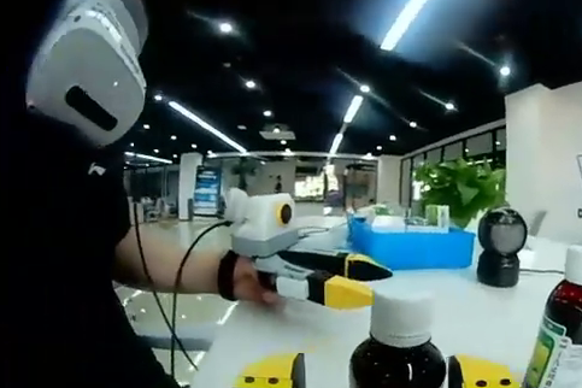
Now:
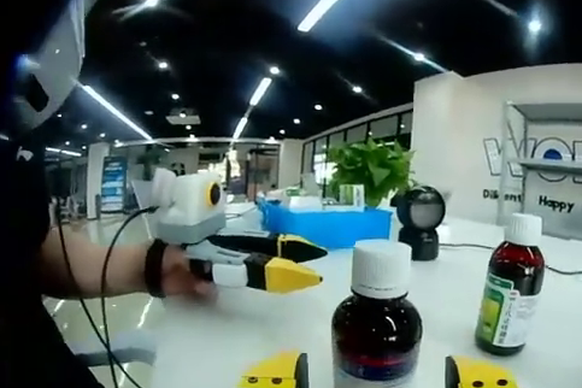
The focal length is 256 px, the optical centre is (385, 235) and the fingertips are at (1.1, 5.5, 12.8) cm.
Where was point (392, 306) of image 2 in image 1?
[411, 355]
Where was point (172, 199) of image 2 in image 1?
[245, 216]
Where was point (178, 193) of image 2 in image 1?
[251, 211]
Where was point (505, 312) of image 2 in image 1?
[554, 360]
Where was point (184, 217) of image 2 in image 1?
[256, 233]
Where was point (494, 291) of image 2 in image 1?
[546, 335]
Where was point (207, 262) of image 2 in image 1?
[273, 274]
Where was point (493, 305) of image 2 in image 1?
[543, 350]
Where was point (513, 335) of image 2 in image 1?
[560, 386]
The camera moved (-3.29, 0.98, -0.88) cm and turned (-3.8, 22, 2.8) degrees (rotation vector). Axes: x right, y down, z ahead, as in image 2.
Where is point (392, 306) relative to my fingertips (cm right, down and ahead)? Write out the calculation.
Same point in image 1: (411, 355)
Lens distortion: small
Without the rotation = (411, 355) rotated by (3.8, -22, -2.8) degrees = (317, 339)
Disparity in x = 317 - 392 = -75 px
Pixels from centre = 317 - 385 = -68 px
Depth = (focal length * move right - pixels from centre * move ahead) / disparity = (256 * (-3.29) - (-68) * (-0.88)) / (-75) = (-842.24 - 59.84) / (-75) = -902.08 / (-75) = 12.0 cm
Right of the camera = (x - centre x) * depth / focal length = (392 - 385) * 12.0 / 256 = 0.3 cm
Down from the camera = (y - centre y) * depth / focal length = (306 - 235) * 12.0 / 256 = 3.3 cm
Offset = (right, down, depth) - fingertips = (0.3, 3.3, 12.0) - (1.1, 5.5, 12.8) = (-0.8, -2.2, -0.8) cm
Would the fingertips close on that exact spot? no
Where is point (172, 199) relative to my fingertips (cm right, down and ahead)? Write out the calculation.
Same point in image 1: (245, 216)
Lens distortion: too large to triangulate
Depth ~ 18.7 cm
Right of the camera ~ -21.1 cm
Down from the camera ~ -3.6 cm
Offset = (right, down, depth) - fingertips = (-21.1, -3.6, 18.7) - (1.1, 5.5, 12.8) = (-22.2, -9.1, 5.9) cm
Would the fingertips close on that exact spot? no
